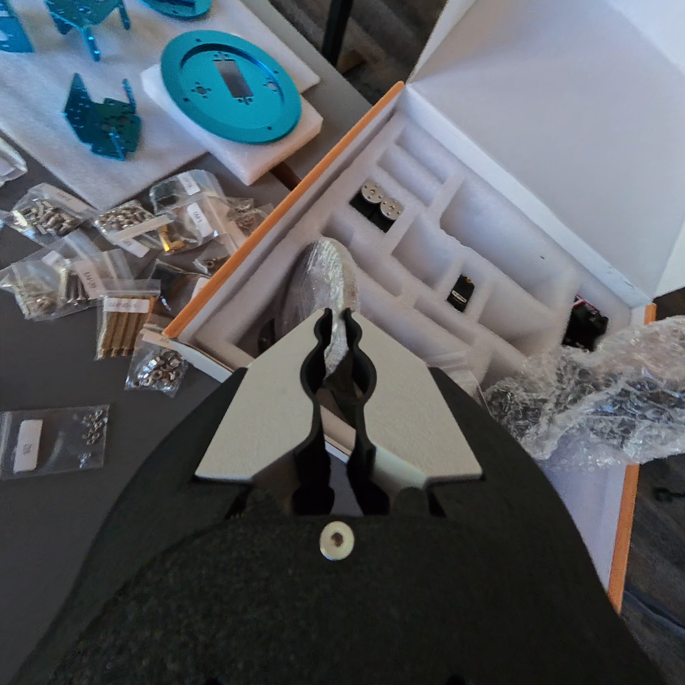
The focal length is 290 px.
- The point at (142,325) — depth?
- 21.6 cm
- The point at (185,54) to the point at (99,105), how far?
- 8.8 cm
- The point at (22,557) or the point at (185,54), farther from camera?
- The point at (185,54)
- What's nearer the camera in this picture, the point at (99,105) or the point at (413,547)?
- The point at (413,547)
- What distance is the point at (567,1) from the camera at?
- 31.2 cm
- How far does the point at (190,145) lie from the point of view of this shot?
- 26.2 cm
